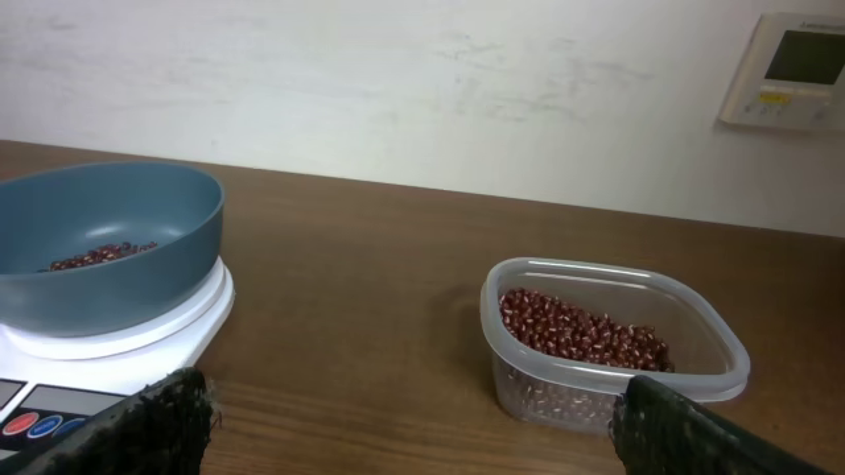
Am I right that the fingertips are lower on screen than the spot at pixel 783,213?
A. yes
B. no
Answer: A
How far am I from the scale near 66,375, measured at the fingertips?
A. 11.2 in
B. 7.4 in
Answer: A
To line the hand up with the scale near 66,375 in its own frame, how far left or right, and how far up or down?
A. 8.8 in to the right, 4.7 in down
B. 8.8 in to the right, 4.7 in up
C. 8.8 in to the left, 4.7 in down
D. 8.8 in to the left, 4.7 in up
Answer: C
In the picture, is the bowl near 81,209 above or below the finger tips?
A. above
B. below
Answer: A
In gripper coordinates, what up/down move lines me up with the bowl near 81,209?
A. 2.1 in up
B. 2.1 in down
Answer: B
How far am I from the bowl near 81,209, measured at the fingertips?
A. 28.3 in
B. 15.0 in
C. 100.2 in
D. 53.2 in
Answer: B
